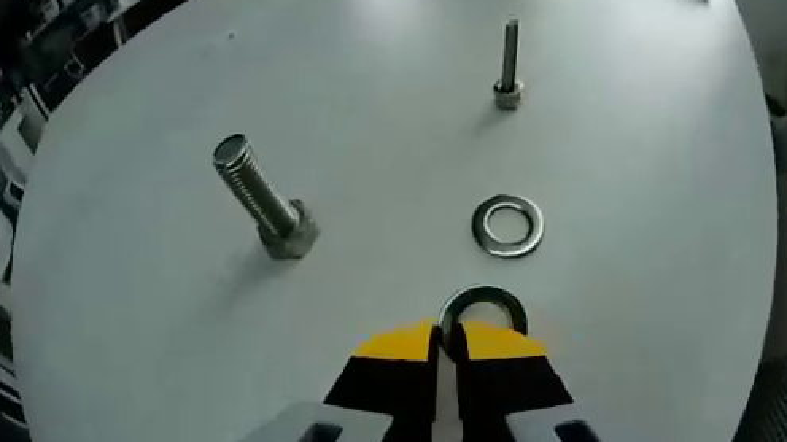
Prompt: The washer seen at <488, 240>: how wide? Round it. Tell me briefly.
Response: The washer seen at <488, 240> is roughly 4 cm across.

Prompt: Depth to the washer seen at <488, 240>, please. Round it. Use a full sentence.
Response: The distance between the camera and the washer seen at <488, 240> comes out to 16 cm.

